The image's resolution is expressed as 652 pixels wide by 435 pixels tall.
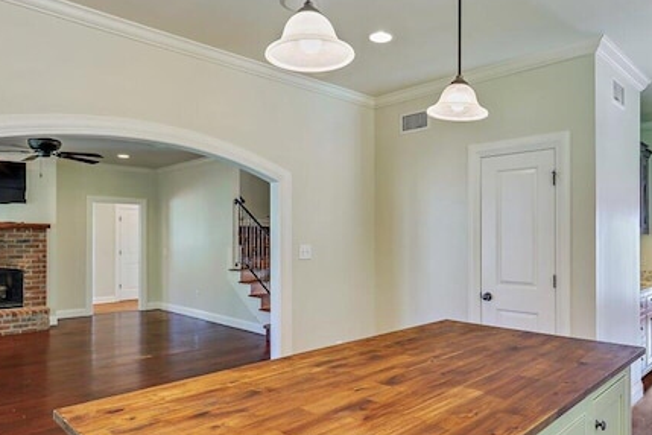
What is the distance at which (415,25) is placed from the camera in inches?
122

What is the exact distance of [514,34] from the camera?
10.4ft

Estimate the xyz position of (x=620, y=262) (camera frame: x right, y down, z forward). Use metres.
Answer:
(2.39, 0.36, 3.53)

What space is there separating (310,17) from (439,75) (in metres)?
2.64

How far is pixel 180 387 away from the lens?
1599 millimetres

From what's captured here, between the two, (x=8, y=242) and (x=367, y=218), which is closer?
(x=367, y=218)

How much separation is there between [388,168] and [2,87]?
3016mm

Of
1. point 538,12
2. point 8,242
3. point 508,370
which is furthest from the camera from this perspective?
point 8,242

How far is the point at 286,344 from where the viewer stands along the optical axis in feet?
13.0

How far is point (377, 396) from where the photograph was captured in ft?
4.65

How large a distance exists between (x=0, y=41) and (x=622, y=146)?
4245 millimetres

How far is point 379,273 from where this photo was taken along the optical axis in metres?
4.70

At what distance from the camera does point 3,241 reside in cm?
757

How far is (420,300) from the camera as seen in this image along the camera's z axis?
14.2 feet

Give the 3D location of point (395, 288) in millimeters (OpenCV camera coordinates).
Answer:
(700, 699, 4530)

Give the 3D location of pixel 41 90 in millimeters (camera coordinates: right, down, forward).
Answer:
(-1592, -711, 2912)

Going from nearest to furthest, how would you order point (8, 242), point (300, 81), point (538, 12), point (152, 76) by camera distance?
point (538, 12), point (152, 76), point (300, 81), point (8, 242)

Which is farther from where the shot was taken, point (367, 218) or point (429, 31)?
point (367, 218)

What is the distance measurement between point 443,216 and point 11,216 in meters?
6.75

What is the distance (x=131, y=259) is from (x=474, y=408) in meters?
11.1

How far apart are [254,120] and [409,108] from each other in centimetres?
150

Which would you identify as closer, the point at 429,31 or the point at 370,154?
the point at 429,31

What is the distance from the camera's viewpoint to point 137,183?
9591mm
